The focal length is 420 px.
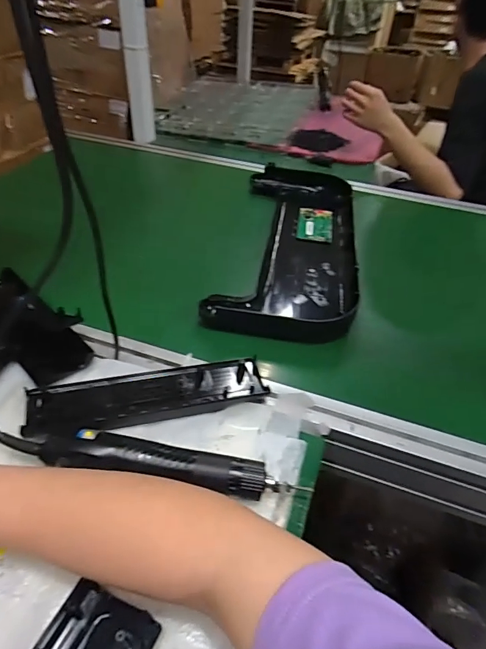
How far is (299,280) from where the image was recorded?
2.112 feet

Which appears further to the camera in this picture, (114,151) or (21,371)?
(114,151)

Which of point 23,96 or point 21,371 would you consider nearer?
point 21,371

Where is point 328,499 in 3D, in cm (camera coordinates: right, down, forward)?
(20.2, 41.1, 99.4)

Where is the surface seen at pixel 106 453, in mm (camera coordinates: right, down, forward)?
(-119, 113, 369)

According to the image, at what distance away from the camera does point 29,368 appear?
1.531 ft

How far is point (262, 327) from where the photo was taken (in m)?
0.574

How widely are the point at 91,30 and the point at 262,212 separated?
4.983ft

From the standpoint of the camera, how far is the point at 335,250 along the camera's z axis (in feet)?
2.376

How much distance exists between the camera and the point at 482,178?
1065mm

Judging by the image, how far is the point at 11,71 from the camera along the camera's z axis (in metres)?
1.226

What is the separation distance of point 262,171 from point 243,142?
0.235 m

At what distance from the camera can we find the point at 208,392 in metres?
0.471

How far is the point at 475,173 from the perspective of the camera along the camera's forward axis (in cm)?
104.8

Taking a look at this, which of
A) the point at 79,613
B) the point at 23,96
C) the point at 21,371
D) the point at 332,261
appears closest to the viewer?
the point at 79,613

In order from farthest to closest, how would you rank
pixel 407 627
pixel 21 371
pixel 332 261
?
pixel 332 261, pixel 21 371, pixel 407 627

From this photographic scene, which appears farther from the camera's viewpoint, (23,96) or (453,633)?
(23,96)

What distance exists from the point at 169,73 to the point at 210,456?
85.82 inches

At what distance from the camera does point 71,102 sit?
79.87 inches

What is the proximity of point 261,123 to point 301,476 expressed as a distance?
3.387 feet

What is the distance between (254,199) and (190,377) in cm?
53.8

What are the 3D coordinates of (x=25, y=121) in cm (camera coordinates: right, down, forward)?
(-68.8, -64.3, 134.0)

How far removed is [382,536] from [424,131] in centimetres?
185.4
